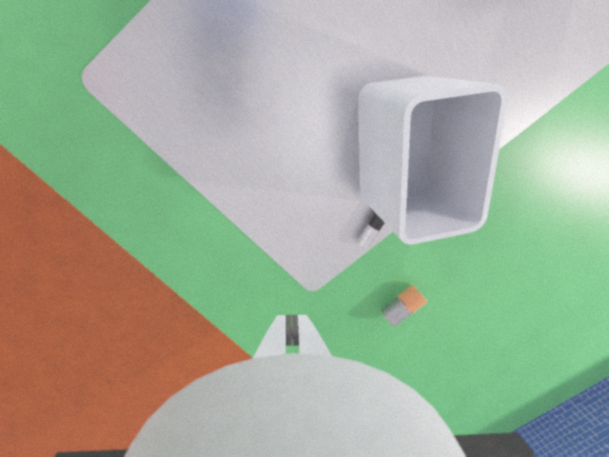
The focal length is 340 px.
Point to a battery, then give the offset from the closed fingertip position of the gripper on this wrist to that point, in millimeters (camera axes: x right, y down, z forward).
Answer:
[371,231], offset (75, -34, 217)

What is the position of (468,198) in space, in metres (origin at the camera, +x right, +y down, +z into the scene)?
(0.140, -0.026, 0.291)

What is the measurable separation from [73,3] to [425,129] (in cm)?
29.6

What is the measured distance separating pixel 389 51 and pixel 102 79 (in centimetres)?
23.1

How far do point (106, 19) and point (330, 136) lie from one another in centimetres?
19.1

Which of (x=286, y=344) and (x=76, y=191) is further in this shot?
(x=76, y=191)

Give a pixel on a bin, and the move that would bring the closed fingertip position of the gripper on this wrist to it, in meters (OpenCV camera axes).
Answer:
(436,155), offset (0.132, -0.107, 0.190)

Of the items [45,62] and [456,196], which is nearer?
[45,62]

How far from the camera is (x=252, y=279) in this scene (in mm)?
368

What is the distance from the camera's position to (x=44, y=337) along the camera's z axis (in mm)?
1199

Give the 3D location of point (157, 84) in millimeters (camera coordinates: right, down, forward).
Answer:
(-115, -113, 266)

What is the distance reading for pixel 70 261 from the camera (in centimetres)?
109.4

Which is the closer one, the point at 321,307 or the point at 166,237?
the point at 166,237

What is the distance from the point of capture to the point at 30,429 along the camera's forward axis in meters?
1.38

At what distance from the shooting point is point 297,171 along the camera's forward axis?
1.057 feet

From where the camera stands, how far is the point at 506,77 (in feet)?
1.06

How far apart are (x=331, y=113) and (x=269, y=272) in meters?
0.17

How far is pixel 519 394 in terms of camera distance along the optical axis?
1.928ft

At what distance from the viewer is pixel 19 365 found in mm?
1229
